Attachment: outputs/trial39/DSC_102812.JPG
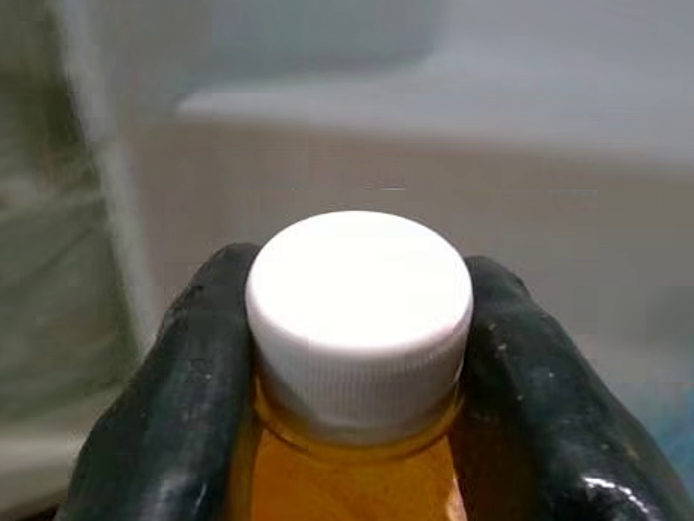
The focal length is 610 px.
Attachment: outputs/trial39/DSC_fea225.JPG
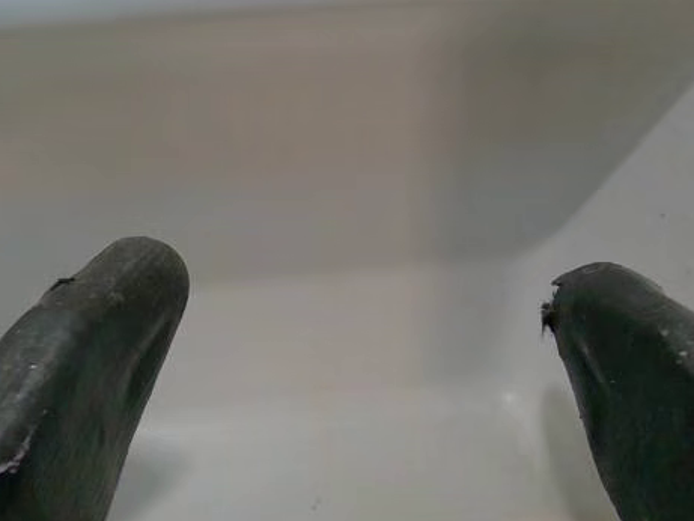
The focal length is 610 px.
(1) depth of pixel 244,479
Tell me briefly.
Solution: Maybe 0.227 metres.
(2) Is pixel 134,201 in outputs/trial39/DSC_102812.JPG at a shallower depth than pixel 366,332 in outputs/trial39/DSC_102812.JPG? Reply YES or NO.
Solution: NO
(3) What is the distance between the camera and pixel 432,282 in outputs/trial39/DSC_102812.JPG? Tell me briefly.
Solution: The depth is 0.074 metres.
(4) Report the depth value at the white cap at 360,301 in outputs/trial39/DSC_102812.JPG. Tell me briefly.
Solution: 0.071 metres.
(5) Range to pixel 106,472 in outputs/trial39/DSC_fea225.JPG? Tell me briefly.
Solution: 0.073 metres from the camera.
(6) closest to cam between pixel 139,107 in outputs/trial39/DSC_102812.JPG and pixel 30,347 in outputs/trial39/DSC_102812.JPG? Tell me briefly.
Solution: Pixel 139,107 in outputs/trial39/DSC_102812.JPG sits closer.
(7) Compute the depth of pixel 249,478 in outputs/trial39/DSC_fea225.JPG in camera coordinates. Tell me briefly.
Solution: I'd estimate 0.228 metres.
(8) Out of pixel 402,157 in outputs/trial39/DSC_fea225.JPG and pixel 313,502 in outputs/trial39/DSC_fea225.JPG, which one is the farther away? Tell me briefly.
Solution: Pixel 313,502 in outputs/trial39/DSC_fea225.JPG is farther.
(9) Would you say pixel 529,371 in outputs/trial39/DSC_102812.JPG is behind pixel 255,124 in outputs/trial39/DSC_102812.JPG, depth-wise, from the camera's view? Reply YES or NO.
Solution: NO
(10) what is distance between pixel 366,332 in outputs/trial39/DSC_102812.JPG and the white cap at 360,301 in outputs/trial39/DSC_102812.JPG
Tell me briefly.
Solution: Straight line: 0.005 metres.
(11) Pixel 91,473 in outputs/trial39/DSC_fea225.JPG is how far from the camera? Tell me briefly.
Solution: Pixel 91,473 in outputs/trial39/DSC_fea225.JPG sits about 0.068 metres away.
